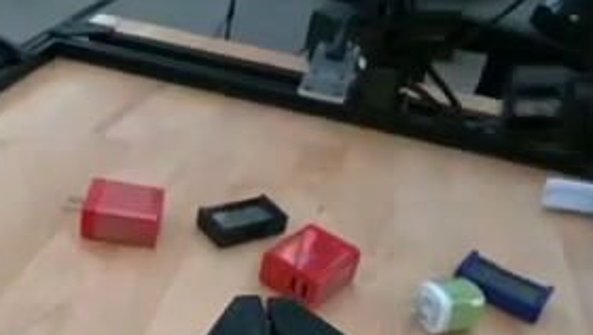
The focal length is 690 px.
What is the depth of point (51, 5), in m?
3.680
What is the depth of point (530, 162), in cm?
69.2
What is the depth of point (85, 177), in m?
0.573
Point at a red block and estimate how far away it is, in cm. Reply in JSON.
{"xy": [310, 263], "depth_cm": 46.1}
